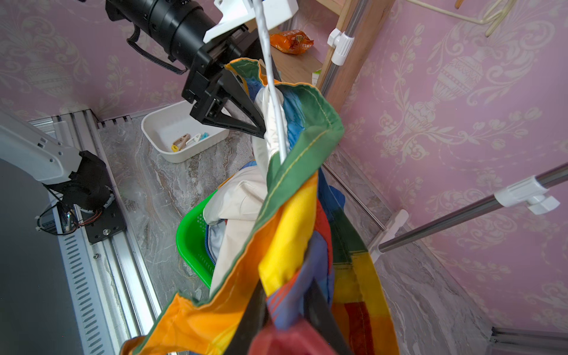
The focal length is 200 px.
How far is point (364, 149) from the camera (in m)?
0.758
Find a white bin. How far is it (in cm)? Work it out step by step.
Pixel: (168, 122)
Endpoints: (172, 104), (197, 153)
Size in the image = √((197 − 172)² + (153 − 104)²) = 55 px
Real size ≈ 17.5 cm
Depth = focal length × real size ÷ size in the image = 200 × 17.5 ÷ 55 = 63.6 cm
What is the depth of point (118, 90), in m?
0.640
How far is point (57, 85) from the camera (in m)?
0.544
